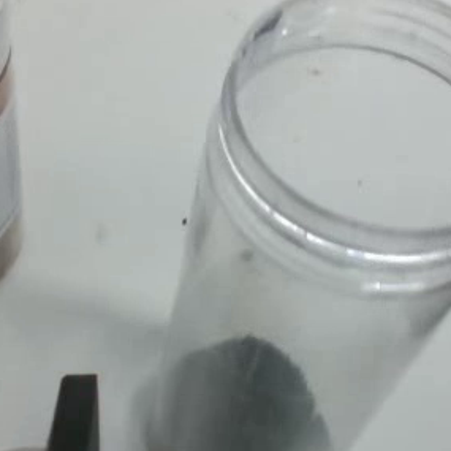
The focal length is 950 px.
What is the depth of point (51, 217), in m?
0.38
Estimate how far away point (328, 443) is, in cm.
26.3
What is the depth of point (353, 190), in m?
0.18
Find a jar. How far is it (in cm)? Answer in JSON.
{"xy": [347, 261], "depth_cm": 18.0}
